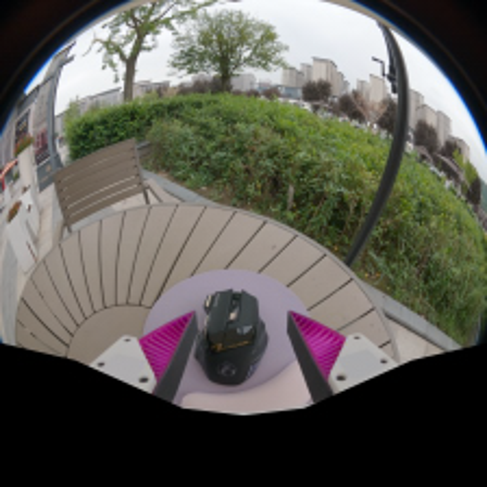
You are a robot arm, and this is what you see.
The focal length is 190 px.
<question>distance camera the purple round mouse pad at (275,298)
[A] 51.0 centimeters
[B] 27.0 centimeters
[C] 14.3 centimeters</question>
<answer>B</answer>
